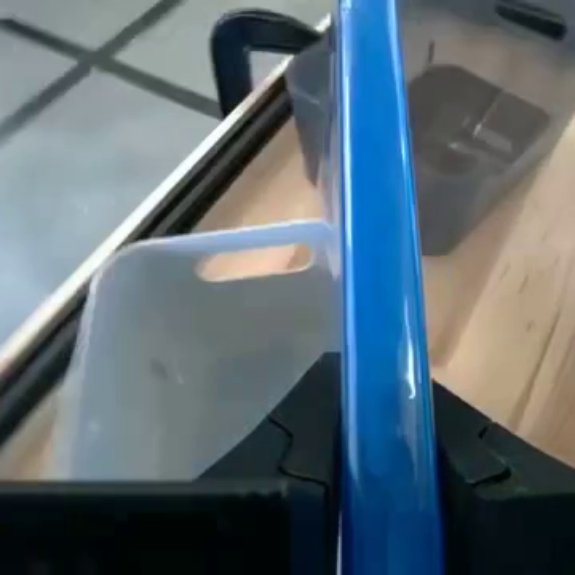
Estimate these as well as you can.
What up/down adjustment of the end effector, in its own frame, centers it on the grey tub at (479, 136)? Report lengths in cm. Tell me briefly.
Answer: Move the gripper 3.3 cm up.
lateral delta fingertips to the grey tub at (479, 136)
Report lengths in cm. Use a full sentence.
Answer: In the left-right direction, the grey tub at (479, 136) is displaced from the claw by 10.5 cm to the right.
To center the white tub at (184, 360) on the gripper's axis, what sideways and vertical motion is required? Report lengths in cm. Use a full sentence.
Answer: It's 8.9 cm to the left and 8.0 cm down in the gripper's frame.
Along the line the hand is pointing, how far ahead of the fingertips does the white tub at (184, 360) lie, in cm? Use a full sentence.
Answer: Along the tool axis, the white tub at (184, 360) sits beyond the tool tip by 16.3 cm.
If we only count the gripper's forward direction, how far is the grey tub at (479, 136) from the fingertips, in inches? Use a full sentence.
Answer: Only counting the approach direction, the grey tub at (479, 136) is forward of the fingertip plane by 12.0 in.
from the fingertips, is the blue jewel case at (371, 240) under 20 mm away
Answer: No
